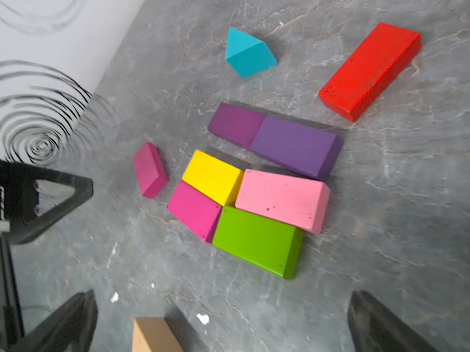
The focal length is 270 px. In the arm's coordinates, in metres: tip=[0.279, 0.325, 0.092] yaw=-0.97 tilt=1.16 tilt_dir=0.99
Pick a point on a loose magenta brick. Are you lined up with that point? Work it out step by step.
Loose magenta brick: pixel (150, 169)
Spot straight below the gripper: (322, 314)
Gap right in the picture ≈ -0.153 m
Gap up in the picture ≈ 0.128 m
Picture right, in the arm's axes = (cos(yaw), sin(yaw)) = (cos(-0.97), sin(-0.97)) = (0.565, -0.825)
Picture up, in the arm's axes = (-sin(yaw), cos(yaw)) = (0.825, 0.565)
Move = gap right * picture right + gap up * picture up = -0.153 * (0.565, -0.825) + 0.128 * (0.825, 0.565) = (0.019, 0.199) m
Target = tip + move = (0.279, 0.325) + (0.019, 0.199) = (0.298, 0.524) m
Distance to move = sqrt(0.019^2 + 0.199^2) = 0.200 m
Lined up (within 0.02 m)? 0.200 >= 0.02, so no
